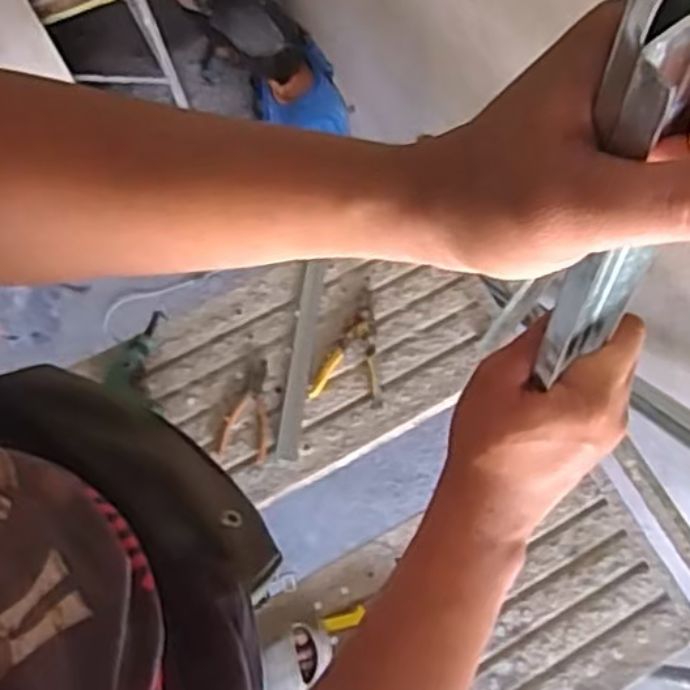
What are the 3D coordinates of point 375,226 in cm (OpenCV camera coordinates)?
(1.0, -3.9, 26.6)

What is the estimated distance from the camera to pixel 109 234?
1.016ft

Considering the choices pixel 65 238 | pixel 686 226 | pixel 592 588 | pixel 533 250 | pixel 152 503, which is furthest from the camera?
pixel 592 588

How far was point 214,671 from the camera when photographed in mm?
525

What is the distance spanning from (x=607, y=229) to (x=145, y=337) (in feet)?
4.712

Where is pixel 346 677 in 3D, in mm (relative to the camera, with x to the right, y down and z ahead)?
(2, 157, 415)

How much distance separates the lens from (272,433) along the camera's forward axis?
152.7cm

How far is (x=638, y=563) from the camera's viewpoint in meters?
1.430

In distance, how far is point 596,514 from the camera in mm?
1463

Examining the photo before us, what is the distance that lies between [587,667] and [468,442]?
1.149 meters

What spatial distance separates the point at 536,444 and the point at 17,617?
0.241 meters

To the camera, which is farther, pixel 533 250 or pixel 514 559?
pixel 514 559

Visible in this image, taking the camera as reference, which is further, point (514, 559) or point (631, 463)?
point (631, 463)

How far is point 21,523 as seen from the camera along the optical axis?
0.422m

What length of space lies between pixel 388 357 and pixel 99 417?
0.988 m

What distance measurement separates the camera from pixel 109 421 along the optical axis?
24.15 inches

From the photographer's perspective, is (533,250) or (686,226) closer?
(686,226)

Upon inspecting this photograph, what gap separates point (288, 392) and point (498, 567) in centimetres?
115.6

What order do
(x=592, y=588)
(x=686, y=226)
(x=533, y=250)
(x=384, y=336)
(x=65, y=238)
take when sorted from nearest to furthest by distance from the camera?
(x=686, y=226), (x=533, y=250), (x=65, y=238), (x=592, y=588), (x=384, y=336)

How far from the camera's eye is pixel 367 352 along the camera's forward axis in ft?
5.072

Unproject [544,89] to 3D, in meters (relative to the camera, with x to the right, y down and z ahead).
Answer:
(0.058, -0.074, 0.226)

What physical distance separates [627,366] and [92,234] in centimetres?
24.6

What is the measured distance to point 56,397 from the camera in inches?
24.16
